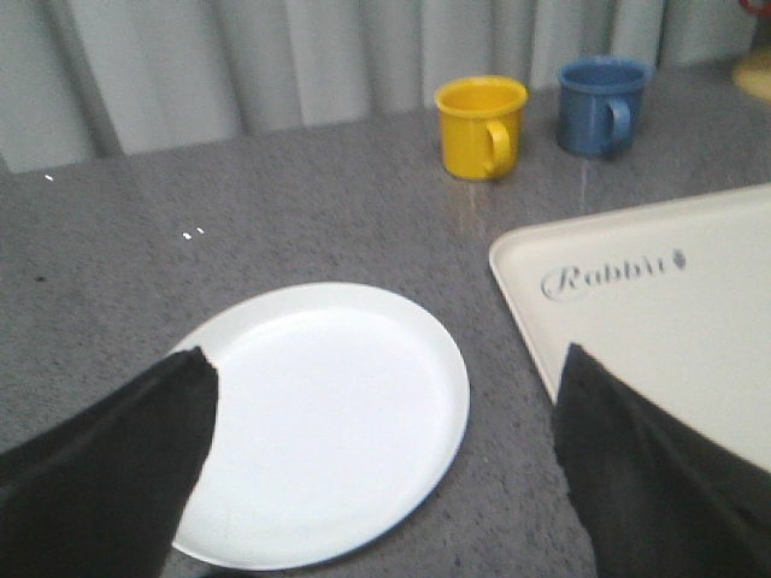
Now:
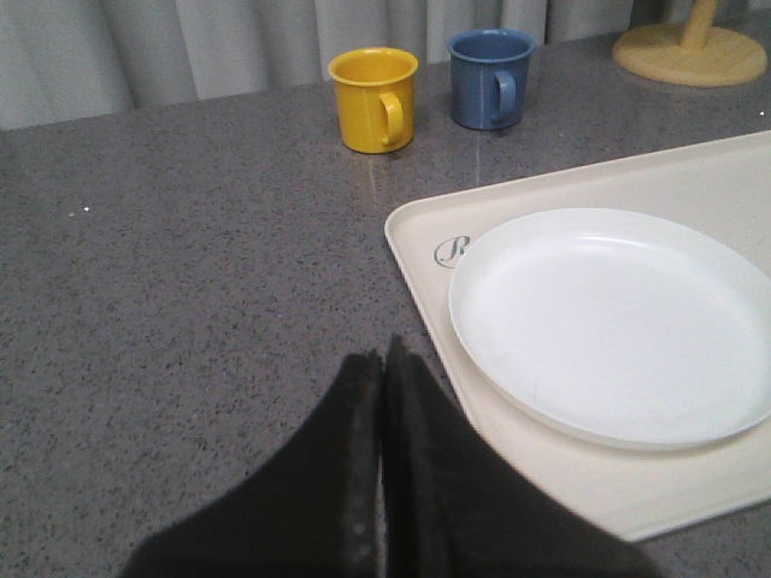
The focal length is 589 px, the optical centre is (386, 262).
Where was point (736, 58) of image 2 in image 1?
out of view
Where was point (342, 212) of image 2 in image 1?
[444, 240]
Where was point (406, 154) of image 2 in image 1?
[510, 181]
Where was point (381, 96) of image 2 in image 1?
[487, 126]
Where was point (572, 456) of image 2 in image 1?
hidden
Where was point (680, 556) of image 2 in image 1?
out of view
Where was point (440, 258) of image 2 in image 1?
[547, 290]
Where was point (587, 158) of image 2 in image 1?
[708, 188]
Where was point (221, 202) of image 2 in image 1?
[325, 227]
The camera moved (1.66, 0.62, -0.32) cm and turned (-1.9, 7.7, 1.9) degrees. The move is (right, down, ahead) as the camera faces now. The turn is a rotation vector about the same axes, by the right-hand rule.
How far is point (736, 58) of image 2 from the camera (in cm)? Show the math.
Same point in image 1: out of view, so can't triangulate
Depth ≈ 62.4 cm
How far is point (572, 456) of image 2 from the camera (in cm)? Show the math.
Same point in image 1: hidden, so can't triangulate
Depth ≈ 28.3 cm
